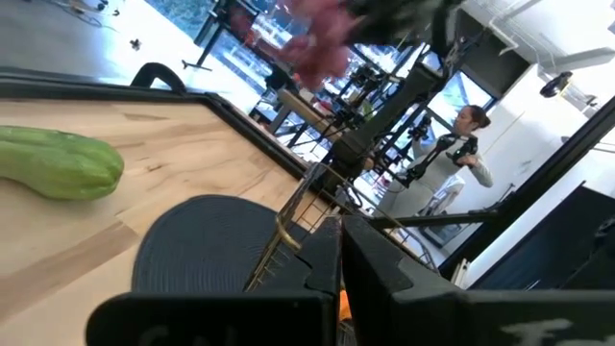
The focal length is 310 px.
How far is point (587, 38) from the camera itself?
133.09 inches

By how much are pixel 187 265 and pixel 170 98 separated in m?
0.43

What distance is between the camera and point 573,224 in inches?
114.61

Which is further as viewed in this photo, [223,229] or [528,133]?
[528,133]

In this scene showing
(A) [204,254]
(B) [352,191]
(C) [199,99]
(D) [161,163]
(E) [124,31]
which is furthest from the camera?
(E) [124,31]

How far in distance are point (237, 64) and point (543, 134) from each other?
414.3 centimetres

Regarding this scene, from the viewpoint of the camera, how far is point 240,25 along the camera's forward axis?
4109 mm

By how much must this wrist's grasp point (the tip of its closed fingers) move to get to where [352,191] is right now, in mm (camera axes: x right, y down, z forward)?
(101, 23, 724)

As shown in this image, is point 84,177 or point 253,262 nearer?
point 84,177

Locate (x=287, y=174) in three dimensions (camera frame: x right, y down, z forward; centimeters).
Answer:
(-5.5, -0.4, 75.4)

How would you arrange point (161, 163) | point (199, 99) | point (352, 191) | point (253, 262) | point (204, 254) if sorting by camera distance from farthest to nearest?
point (352, 191) → point (199, 99) → point (161, 163) → point (253, 262) → point (204, 254)

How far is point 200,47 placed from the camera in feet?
14.08

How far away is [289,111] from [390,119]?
1450 millimetres

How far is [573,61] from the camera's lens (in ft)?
12.11

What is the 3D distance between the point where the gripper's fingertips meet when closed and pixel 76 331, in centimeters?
21.7

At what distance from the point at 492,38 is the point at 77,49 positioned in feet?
15.75

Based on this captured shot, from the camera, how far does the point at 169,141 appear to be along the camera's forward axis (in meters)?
0.51

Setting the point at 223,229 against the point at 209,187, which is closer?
the point at 223,229

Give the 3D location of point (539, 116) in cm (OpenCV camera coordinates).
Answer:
(300.4, -77.7, 403.7)

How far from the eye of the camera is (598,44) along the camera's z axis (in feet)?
11.06

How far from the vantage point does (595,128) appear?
66.8 cm

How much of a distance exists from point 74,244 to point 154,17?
524.2cm

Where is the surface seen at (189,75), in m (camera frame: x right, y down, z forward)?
(-1.552, -1.294, 3.986)

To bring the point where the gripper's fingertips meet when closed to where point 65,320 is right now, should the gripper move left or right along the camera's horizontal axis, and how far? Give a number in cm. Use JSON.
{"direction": "left", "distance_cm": 17.9}

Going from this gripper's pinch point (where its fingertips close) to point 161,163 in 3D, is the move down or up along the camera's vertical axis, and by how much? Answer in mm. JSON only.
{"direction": "up", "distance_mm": 36}

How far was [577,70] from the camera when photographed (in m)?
3.80

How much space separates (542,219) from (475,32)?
257.3 centimetres
